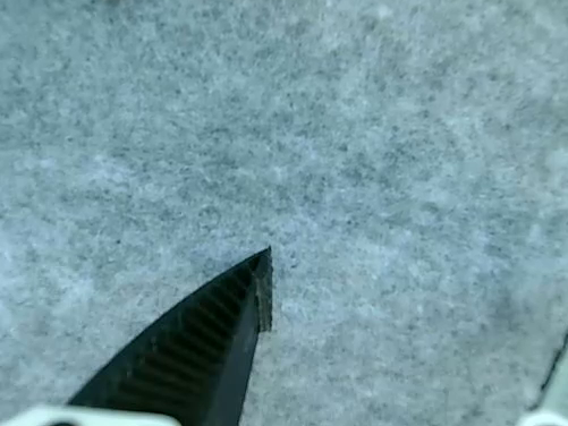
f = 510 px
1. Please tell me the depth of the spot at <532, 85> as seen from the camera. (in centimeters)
Around 10.6 centimeters
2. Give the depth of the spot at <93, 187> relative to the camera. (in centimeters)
Around 11.7 centimeters
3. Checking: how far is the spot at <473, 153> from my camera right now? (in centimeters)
Around 11.1 centimeters
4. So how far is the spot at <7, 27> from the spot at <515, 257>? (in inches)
Around 4.8 inches
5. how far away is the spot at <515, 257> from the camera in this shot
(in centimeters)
Around 11.8 centimeters
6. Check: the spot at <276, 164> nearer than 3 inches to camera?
No
